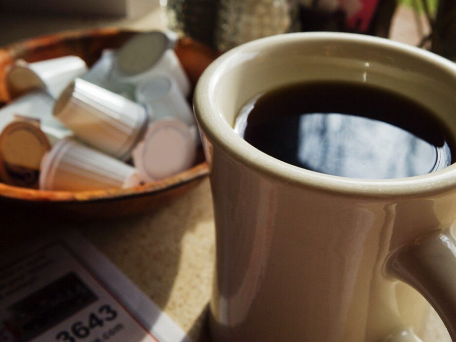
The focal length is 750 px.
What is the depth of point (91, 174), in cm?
27.0
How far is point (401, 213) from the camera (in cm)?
18.3
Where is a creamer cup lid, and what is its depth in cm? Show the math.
Location: (164, 150)
Edge pixels: (140, 175), (188, 126)
Span in the image = √((188 - 140)² + (175 - 126)²) = 69 px
Actual span ≈ 2.5 cm
Depth = focal length · actual span / span in the image = 750 · 2.5 / 69 = 27.2 cm
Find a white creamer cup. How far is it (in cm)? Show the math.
Location: (83, 169)
Edge pixels: (41, 164), (138, 175)
Span in the image = √((138 - 41)² + (175 - 164)²) = 98 px
Actual span ≈ 3.5 cm
Depth = focal length · actual span / span in the image = 750 · 3.5 / 98 = 26.8 cm
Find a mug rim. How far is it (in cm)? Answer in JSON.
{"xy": [341, 184], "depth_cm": 17.9}
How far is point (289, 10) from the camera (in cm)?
36.7
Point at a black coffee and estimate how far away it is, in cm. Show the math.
Location: (347, 131)
Edge pixels: (237, 116), (453, 145)
Span in the image = √((453 - 237)² + (145 - 116)²) = 218 px
Actual span ≈ 6.6 cm
Depth = focal length · actual span / span in the image = 750 · 6.6 / 218 = 22.7 cm
